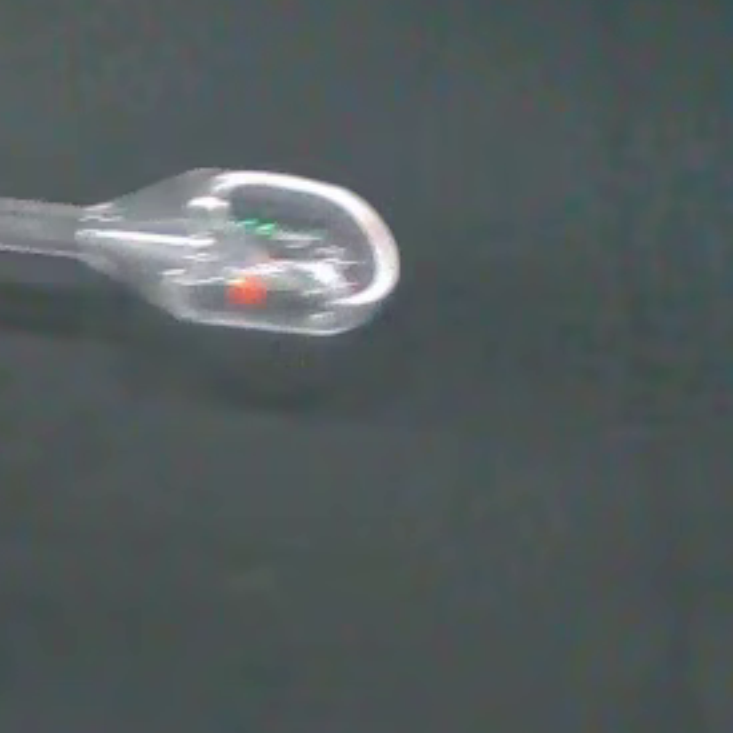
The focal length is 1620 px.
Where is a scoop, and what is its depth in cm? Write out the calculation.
Position in the image: (211, 246)
Endpoints: (155, 306), (171, 180)
Apparent span = sqrt((171 - 155)**2 + (306 - 180)**2) = 127 px
True span ~ 3.0 cm
Depth = focal length * true span / apparent span = 1620 * 3.0 / 127 = 38.3 cm
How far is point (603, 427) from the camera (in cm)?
39.9
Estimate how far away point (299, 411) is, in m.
0.386
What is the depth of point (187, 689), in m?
0.351
